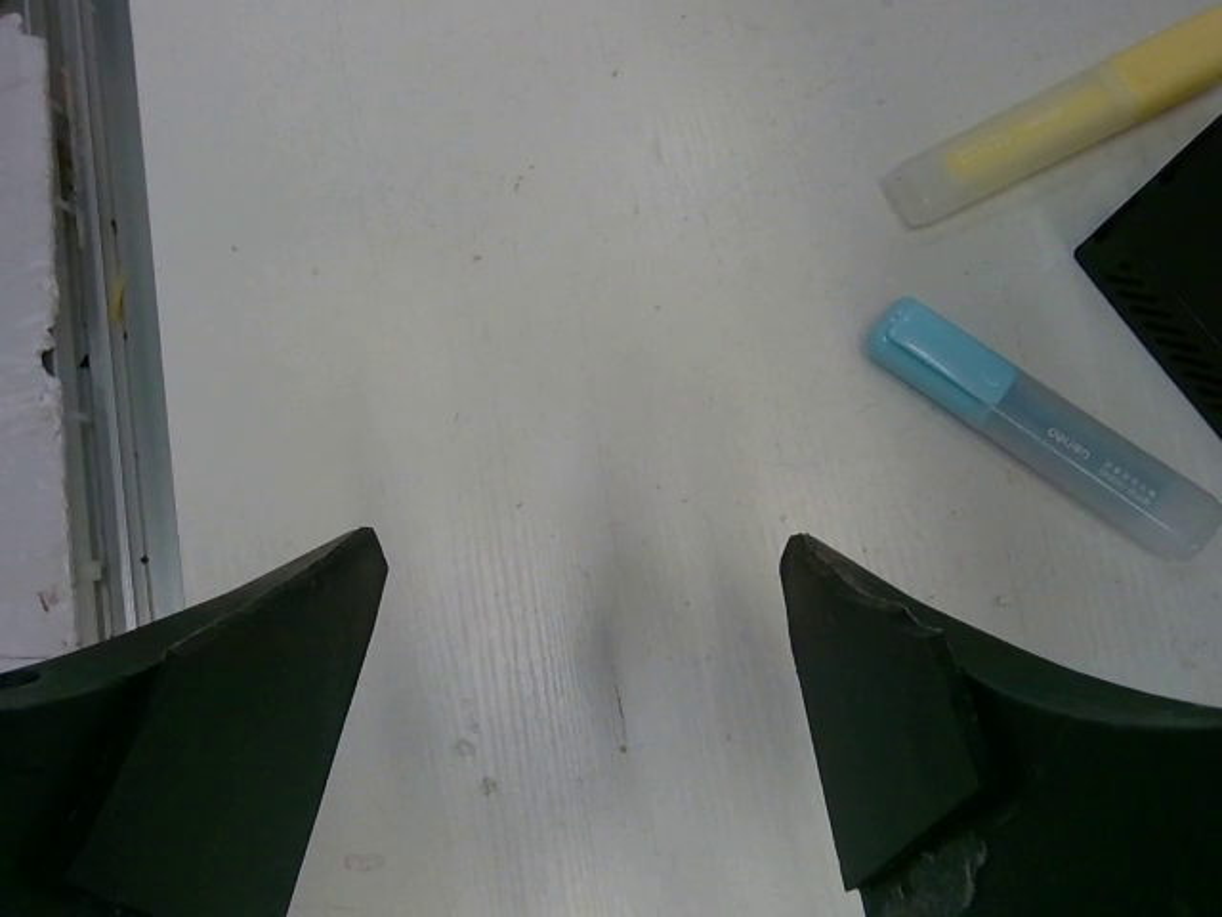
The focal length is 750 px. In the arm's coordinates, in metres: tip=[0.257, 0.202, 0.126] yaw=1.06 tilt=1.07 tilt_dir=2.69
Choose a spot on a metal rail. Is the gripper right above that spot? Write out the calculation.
Metal rail: pixel (105, 325)
Going straight down, the gripper lands at: (629, 576)
Error right in the picture ≈ -0.230 m
Error up in the picture ≈ 0.107 m
Picture right, in the arm's axes = (cos(yaw), sin(yaw)) = (cos(1.06), sin(1.06)) = (0.489, 0.872)
Picture up, in the arm's axes = (-sin(yaw), cos(yaw)) = (-0.872, 0.489)
Move = error right * picture right + error up * picture up = -0.230 * (0.489, 0.872) + 0.107 * (-0.872, 0.489) = (-0.206, -0.148) m
Goal = tip + move = (0.257, 0.202) + (-0.206, -0.148) = (0.051, 0.054) m
Distance to move = sqrt((-0.206)^2 + (-0.148)^2) = 0.254 m
Lined up (within 0.02 m)? 0.254 >= 0.02, so no
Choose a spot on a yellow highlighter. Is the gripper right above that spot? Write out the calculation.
Yellow highlighter: pixel (1060, 113)
Going straight down, the gripper lands at: (629, 576)
Error right in the picture ≈ 0.145 m
Error up in the picture ≈ 0.150 m
Picture right, in the arm's axes = (cos(yaw), sin(yaw)) = (cos(1.06), sin(1.06)) = (0.489, 0.872)
Picture up, in the arm's axes = (-sin(yaw), cos(yaw)) = (-0.872, 0.489)
Move = error right * picture right + error up * picture up = 0.145 * (0.489, 0.872) + 0.150 * (-0.872, 0.489) = (-0.060, 0.200) m
Goal = tip + move = (0.257, 0.202) + (-0.060, 0.200) = (0.197, 0.402) m
Distance to move = sqrt((-0.060)^2 + 0.200^2) = 0.209 m
Lined up (within 0.02 m)? 0.209 >= 0.02, so no
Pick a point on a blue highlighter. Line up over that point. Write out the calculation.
Blue highlighter: pixel (1041, 453)
Going straight down, the gripper lands at: (629, 576)
Error right in the picture ≈ 0.132 m
Error up in the picture ≈ 0.037 m
Picture right, in the arm's axes = (cos(yaw), sin(yaw)) = (cos(1.06), sin(1.06)) = (0.489, 0.872)
Picture up, in the arm's axes = (-sin(yaw), cos(yaw)) = (-0.872, 0.489)
Move = error right * picture right + error up * picture up = 0.132 * (0.489, 0.872) + 0.037 * (-0.872, 0.489) = (0.032, 0.133) m
Goal = tip + move = (0.257, 0.202) + (0.032, 0.133) = (0.289, 0.335) m
Distance to move = sqrt(0.032^2 + 0.133^2) = 0.137 m
Lined up before moving (within 0.02 m)? 0.137 >= 0.02, so no
